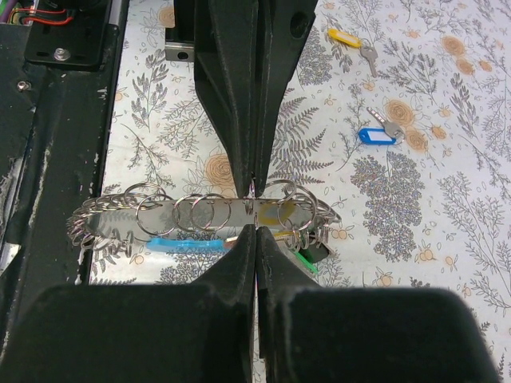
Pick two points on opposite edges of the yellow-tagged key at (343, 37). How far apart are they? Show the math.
Real size ≈ 4.8 cm
Edges: (328, 31), (361, 44)
Apparent size = sqrt((361 - 328)^2 + (44 - 31)^2) = 35 px
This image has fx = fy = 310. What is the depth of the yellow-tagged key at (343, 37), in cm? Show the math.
Depth = focal length * real size / apparent size = 310 * 4.8 / 35 = 42.5 cm
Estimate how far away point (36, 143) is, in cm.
28.7
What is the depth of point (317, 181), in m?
0.330
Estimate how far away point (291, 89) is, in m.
0.370
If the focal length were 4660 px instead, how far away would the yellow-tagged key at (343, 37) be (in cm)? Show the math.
Depth = focal length * real size / apparent size = 4660 * 4.8 / 35 = 639.1 cm
